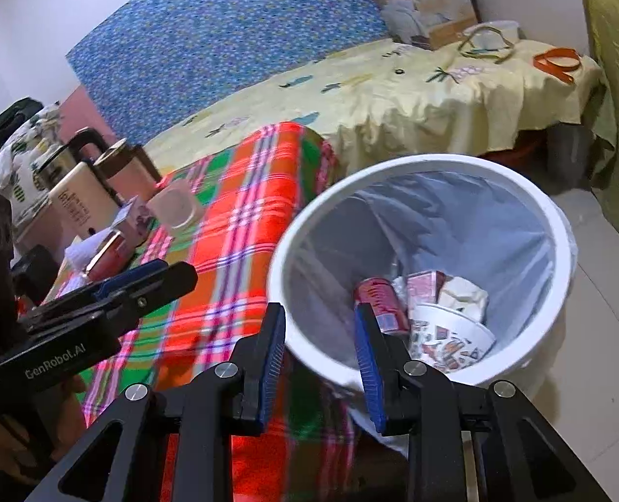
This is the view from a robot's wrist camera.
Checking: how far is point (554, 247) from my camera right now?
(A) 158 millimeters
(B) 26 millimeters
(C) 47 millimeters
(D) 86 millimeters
(A) 158 millimeters
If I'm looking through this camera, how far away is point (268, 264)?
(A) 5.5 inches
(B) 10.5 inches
(B) 10.5 inches
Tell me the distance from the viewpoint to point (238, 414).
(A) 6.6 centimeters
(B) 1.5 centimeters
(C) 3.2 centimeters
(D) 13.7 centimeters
(A) 6.6 centimeters
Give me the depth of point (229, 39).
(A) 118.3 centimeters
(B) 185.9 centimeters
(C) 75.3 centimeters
(A) 118.3 centimeters
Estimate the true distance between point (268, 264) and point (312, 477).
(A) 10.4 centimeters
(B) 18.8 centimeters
(B) 18.8 centimeters
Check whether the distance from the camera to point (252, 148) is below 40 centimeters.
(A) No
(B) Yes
(A) No
